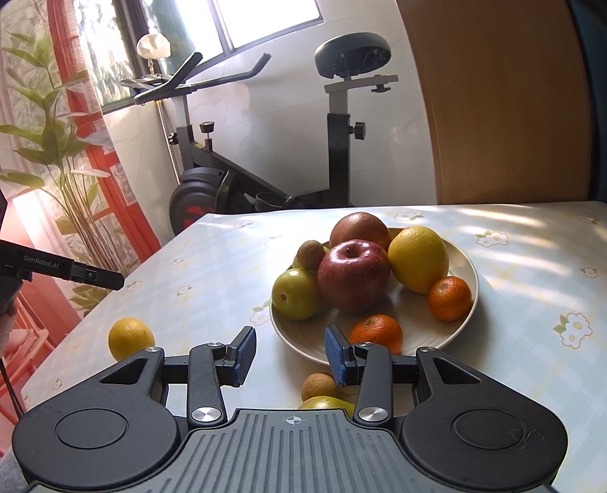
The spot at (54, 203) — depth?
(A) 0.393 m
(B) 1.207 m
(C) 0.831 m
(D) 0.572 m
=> D
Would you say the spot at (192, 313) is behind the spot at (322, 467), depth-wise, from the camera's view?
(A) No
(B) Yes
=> B
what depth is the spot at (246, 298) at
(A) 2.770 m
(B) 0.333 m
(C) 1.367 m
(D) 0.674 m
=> B
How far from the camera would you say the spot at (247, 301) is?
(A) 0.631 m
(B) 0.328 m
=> B
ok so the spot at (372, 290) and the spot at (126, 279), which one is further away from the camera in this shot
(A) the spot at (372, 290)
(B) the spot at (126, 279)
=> B
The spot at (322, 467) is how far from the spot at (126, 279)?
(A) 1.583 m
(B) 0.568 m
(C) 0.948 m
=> B
